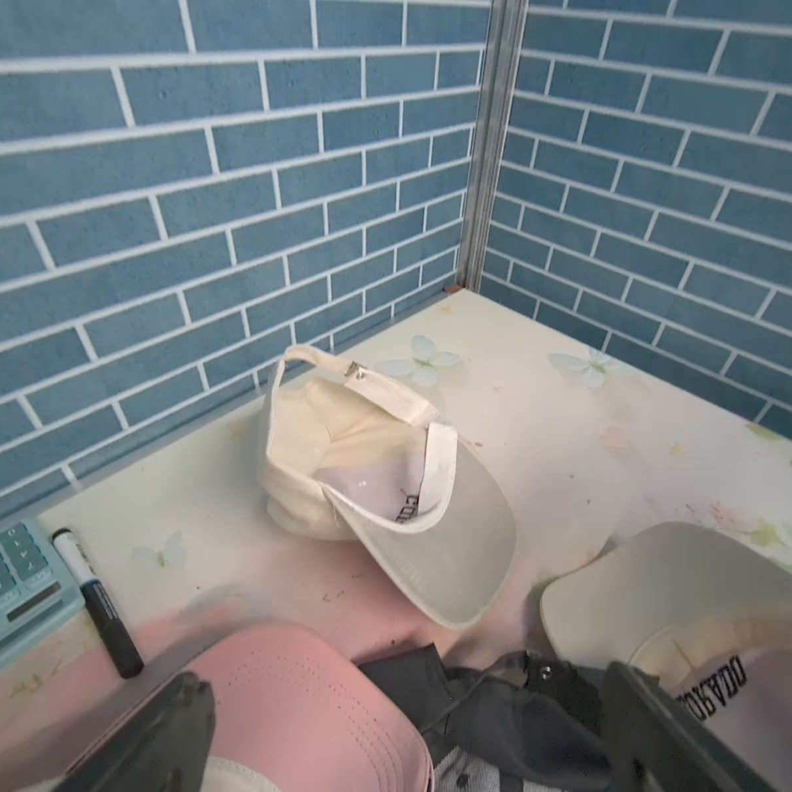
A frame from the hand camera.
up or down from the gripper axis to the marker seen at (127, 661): down
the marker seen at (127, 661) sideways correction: 192 mm left
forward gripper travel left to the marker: 143 mm
